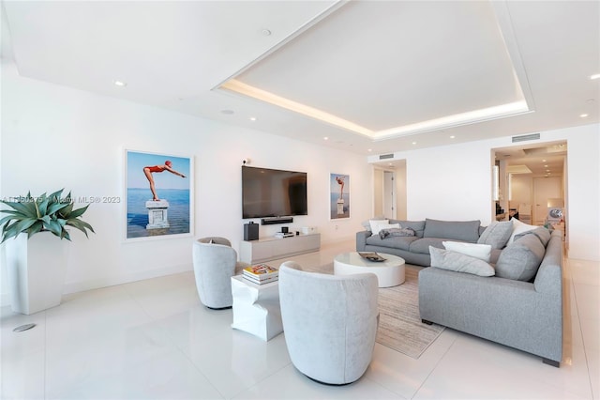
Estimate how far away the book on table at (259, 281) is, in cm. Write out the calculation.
Edge pixels: (242, 278), (278, 279)
Physical span ≈ 33.9 cm
Span in the image = sqrt((278 - 242)^2 + (279 - 278)^2) = 36 px
Focal length ≈ 260 px
Depth = focal length * physical span / span in the image = 260 * 33.9 / 36 = 244.8 cm
